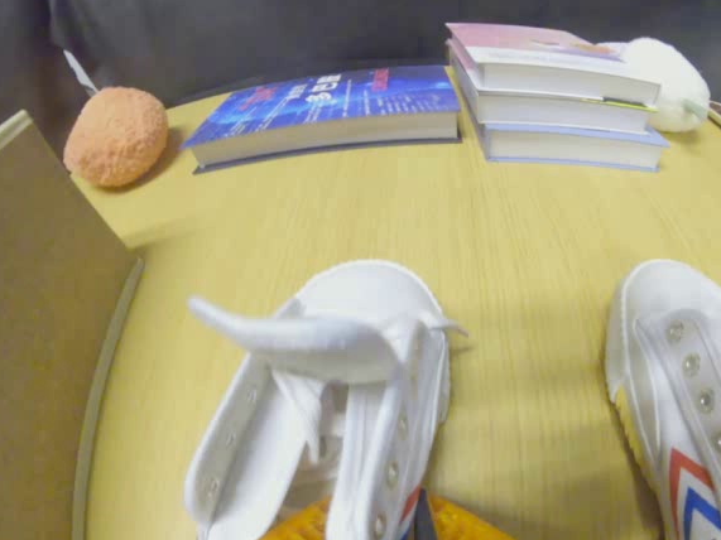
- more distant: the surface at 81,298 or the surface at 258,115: surface at 258,115
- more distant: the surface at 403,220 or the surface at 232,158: surface at 232,158
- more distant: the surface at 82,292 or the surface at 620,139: surface at 620,139
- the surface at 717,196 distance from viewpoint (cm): 27.4
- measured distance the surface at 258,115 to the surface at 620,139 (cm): 34.3
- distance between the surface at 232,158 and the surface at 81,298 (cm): 21.8
